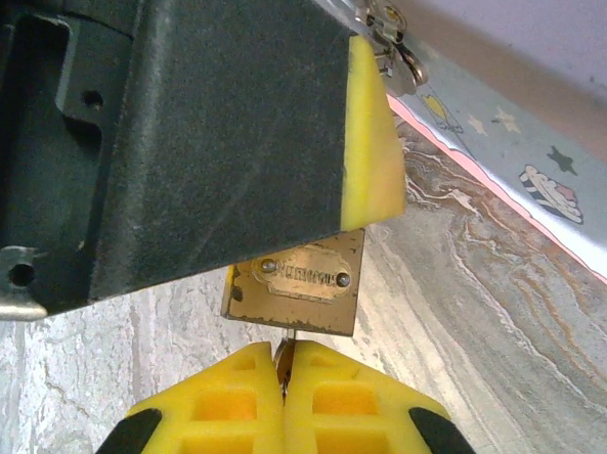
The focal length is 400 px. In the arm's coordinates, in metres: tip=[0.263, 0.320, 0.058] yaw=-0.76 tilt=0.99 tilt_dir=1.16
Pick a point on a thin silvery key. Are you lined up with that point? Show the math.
Thin silvery key: at (286, 349)
Where the gripper would land if it went straight down: (285, 366)
Gap right in the image ≈ 0.004 m
Gap up in the image ≈ 0.003 m
Image right, in the arm's axes = (cos(yaw), sin(yaw)) = (cos(-0.76), sin(-0.76)) = (0.725, -0.689)
Image up, in the arm's axes = (-sin(yaw), cos(yaw)) = (0.689, 0.725)
Move = gap right · image right + gap up · image up = 0.004 · (0.725, -0.689) + 0.003 · (0.689, 0.725) = (0.005, -0.001) m
Target = tip + move = (0.263, 0.320) + (0.005, -0.001) = (0.268, 0.319) m
Distance to move = √(0.005² + (-0.001)²) = 0.005 m
Lined up (within 0.02 m)? 0.005 < 0.02, so yes
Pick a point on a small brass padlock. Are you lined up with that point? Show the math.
Small brass padlock: at (300, 281)
Where the gripper would land if it went straight down: (285, 366)
Gap right in the image ≈ 0.011 m
Gap up in the image ≈ 0.016 m
Image right, in the arm's axes = (cos(yaw), sin(yaw)) = (cos(-0.76), sin(-0.76)) = (0.725, -0.689)
Image up, in the arm's axes = (-sin(yaw), cos(yaw)) = (0.689, 0.725)
Move = gap right · image right + gap up · image up = 0.011 · (0.725, -0.689) + 0.016 · (0.689, 0.725) = (0.019, 0.004) m
Target = tip + move = (0.263, 0.320) + (0.019, 0.004) = (0.282, 0.324) m
Distance to move = √(0.019² + 0.004²) = 0.019 m
Lined up (within 0.02 m)? 0.019 < 0.02, so yes
